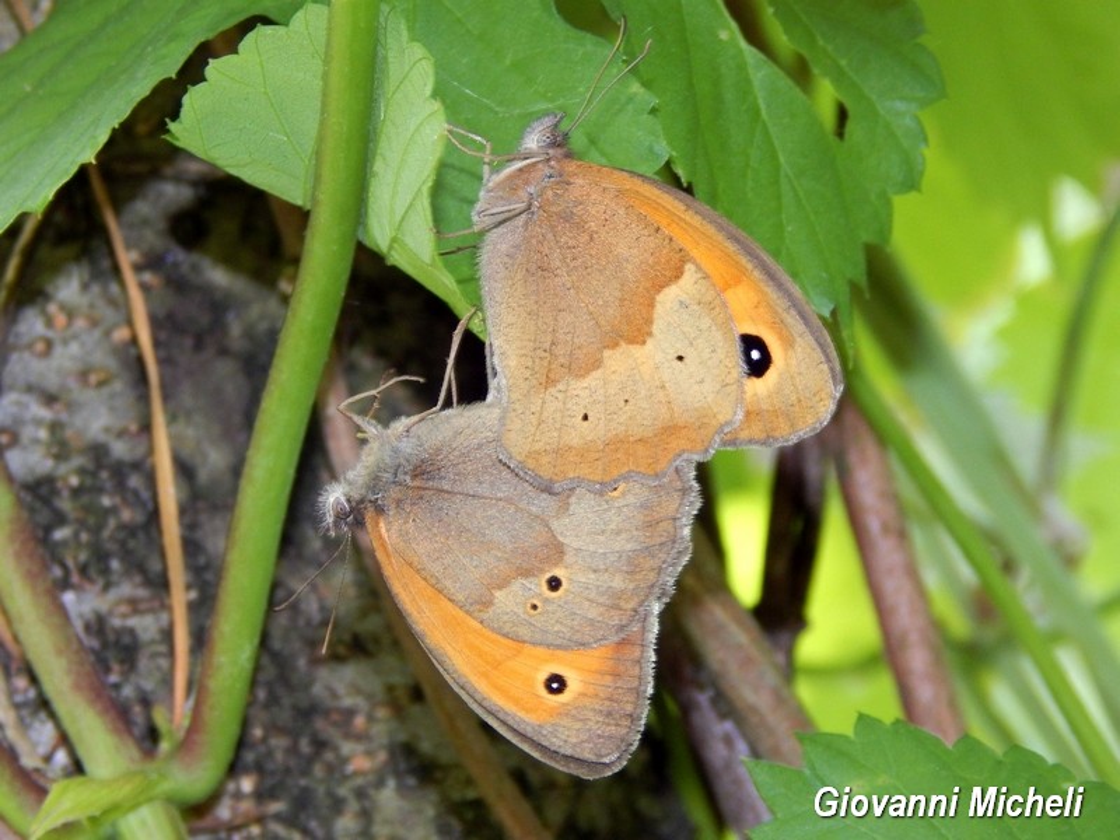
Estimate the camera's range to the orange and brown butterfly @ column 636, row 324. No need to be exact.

0.12 m.

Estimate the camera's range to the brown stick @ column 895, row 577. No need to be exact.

0.15 m.

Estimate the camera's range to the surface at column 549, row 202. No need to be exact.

0.12 m.

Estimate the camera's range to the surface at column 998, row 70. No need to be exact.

0.18 m.

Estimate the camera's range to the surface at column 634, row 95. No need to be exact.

0.11 m.

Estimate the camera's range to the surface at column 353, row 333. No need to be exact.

0.14 m.

